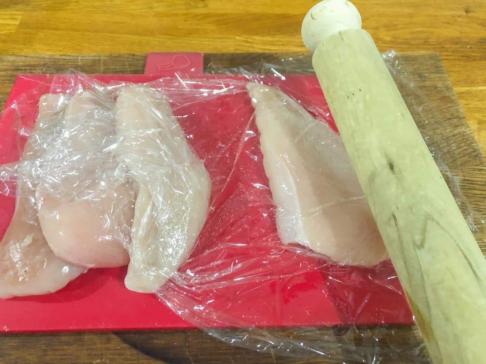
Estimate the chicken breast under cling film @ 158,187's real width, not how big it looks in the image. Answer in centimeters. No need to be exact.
Around 6 cm.
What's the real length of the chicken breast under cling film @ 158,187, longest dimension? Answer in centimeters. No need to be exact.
Around 16 cm.
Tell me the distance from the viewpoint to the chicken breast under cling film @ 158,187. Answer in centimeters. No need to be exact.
Around 38 cm.
